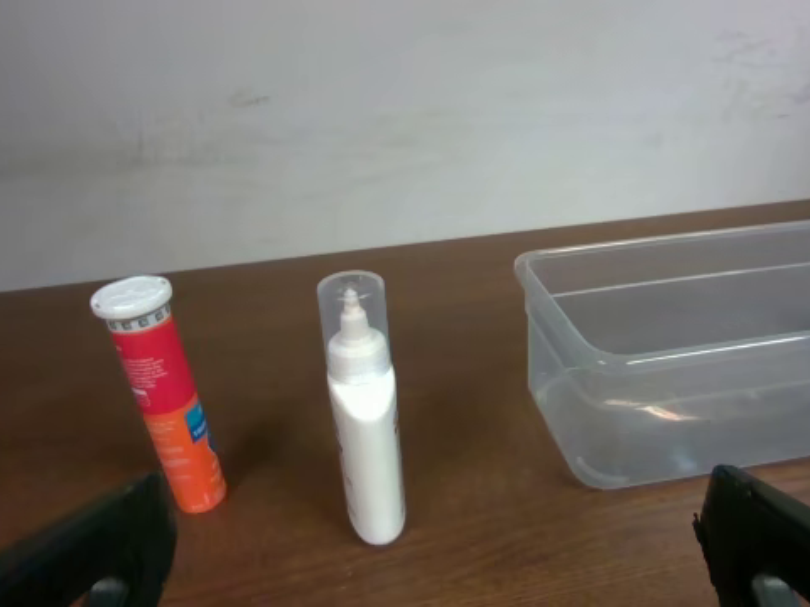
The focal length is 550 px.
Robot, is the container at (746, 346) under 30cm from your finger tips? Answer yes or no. Yes
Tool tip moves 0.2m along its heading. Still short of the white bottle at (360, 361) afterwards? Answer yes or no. No
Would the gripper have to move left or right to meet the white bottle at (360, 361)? Left
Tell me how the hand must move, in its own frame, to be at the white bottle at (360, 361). Left by 3.5cm, down by 5.5cm, forward by 13.3cm
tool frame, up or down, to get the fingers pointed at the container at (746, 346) Down
